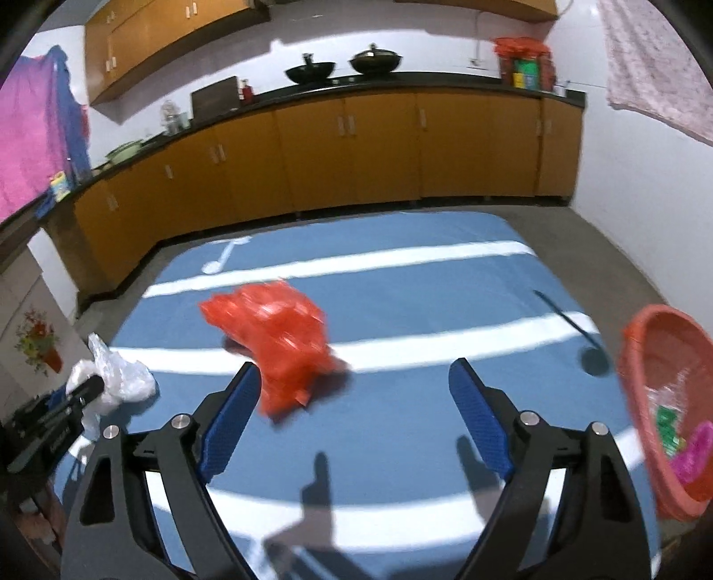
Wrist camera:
Q: Of pixel 330,184 and pixel 256,266, which is a longer way from the camera? Reply in plain English.
A: pixel 330,184
Q: distance from camera to pixel 402,352? Reply in plain English.
A: Pixel 402,352 sits about 0.2 metres away.
Q: depth from camera for pixel 503,232
Reply in plain English.
A: About 0.3 metres.
Q: is pixel 266,146 more distant from the lens than pixel 155,222
A: no
Q: From the camera, how far is pixel 150,147? Reply in plain English.
A: Somewhere near 1.2 metres.
